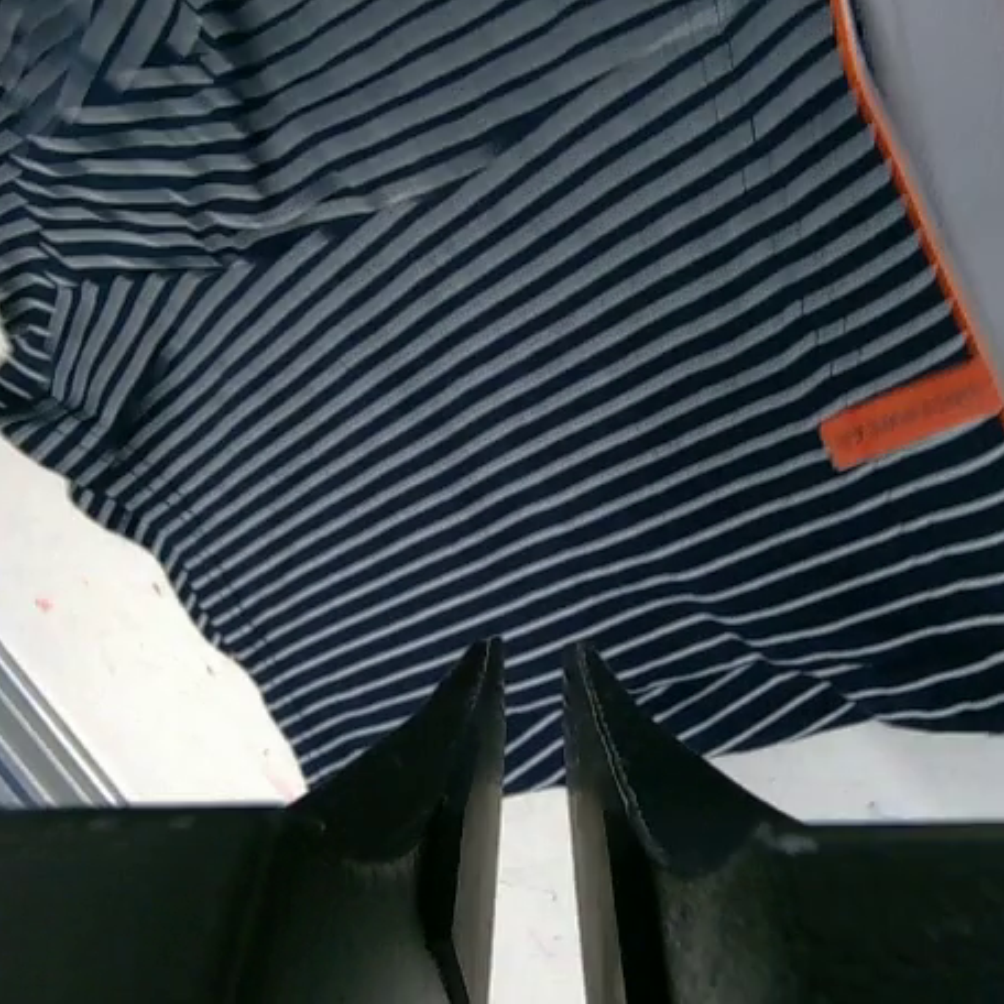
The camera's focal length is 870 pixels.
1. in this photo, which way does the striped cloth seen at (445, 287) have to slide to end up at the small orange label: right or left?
Right
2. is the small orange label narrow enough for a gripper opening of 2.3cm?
Yes
